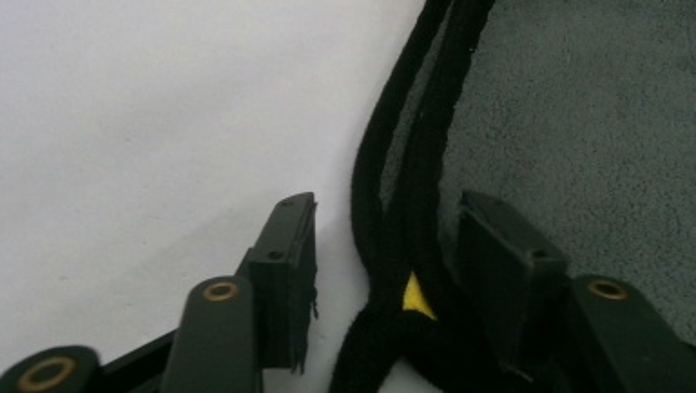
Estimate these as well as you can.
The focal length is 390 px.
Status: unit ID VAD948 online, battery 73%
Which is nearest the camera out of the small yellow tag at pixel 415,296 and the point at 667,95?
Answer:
the small yellow tag at pixel 415,296
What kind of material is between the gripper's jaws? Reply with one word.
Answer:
Fabric
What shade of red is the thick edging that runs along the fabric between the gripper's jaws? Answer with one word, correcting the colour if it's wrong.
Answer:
Black
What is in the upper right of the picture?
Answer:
A grey fuzzy cloth
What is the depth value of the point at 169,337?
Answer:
6.7 centimetres
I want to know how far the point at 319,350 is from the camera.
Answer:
10.7 centimetres
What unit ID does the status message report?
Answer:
The status message reports unit ID VAD948.
